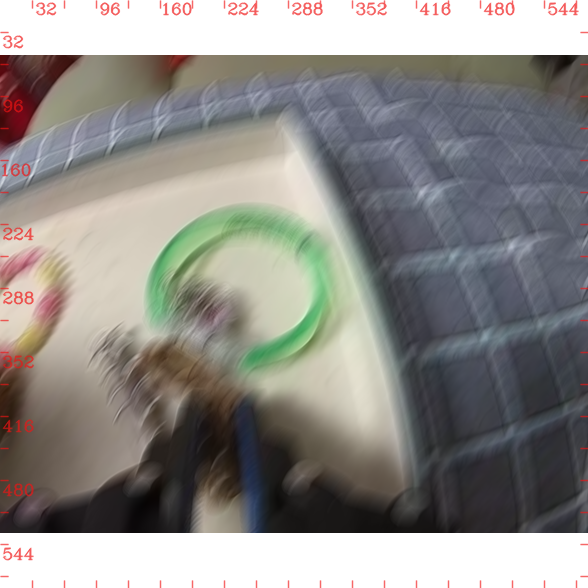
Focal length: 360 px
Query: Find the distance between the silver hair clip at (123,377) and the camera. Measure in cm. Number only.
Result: 12.7
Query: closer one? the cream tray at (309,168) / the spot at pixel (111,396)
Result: spot at pixel (111,396)
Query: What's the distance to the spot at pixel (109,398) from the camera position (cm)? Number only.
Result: 12.8
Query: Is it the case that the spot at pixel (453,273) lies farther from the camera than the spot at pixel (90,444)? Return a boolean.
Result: True
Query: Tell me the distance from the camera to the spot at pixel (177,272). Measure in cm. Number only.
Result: 15.5
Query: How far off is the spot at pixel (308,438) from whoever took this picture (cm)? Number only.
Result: 12.3
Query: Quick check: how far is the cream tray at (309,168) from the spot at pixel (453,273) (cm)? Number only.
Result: 8.3
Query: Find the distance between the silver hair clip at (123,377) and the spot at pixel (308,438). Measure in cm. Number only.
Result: 7.6
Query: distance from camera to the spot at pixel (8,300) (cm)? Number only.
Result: 15.5
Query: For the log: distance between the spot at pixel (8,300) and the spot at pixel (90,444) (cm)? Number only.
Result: 10.6
